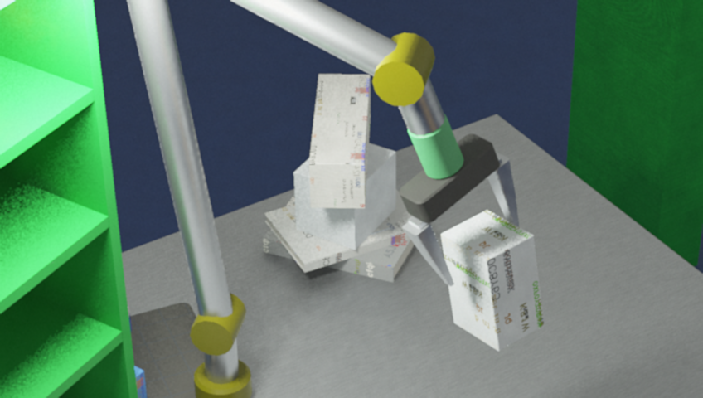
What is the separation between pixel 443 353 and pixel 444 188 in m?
0.42

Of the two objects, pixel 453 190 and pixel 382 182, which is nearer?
pixel 453 190

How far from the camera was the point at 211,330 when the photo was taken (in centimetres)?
204.2

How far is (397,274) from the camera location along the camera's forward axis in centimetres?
232.5

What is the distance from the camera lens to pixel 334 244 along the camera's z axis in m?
2.32

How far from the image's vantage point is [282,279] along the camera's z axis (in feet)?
7.61

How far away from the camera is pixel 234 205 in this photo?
3.64m

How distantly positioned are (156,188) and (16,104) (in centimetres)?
193.7

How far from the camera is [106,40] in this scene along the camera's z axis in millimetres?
4193

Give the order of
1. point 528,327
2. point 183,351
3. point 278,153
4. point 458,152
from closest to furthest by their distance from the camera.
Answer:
point 458,152, point 528,327, point 183,351, point 278,153

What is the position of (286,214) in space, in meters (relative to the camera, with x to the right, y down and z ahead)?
(-0.087, 0.021, 2.374)

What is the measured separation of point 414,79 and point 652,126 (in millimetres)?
1575

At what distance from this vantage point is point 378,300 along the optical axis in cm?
228.2

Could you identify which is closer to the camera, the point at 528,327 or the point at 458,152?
the point at 458,152

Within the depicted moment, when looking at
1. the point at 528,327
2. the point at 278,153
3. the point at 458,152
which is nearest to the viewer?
the point at 458,152

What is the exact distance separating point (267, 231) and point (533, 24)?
1989 millimetres

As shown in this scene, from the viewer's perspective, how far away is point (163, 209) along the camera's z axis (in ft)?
11.93

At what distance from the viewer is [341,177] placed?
2197mm

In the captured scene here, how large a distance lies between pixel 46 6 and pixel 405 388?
68.0 cm

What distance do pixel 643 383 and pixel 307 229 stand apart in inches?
19.21

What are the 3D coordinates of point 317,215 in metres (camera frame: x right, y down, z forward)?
(-0.044, 0.022, 2.310)

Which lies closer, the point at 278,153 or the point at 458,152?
the point at 458,152

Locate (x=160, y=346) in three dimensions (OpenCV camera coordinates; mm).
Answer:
(-239, 184, 2213)
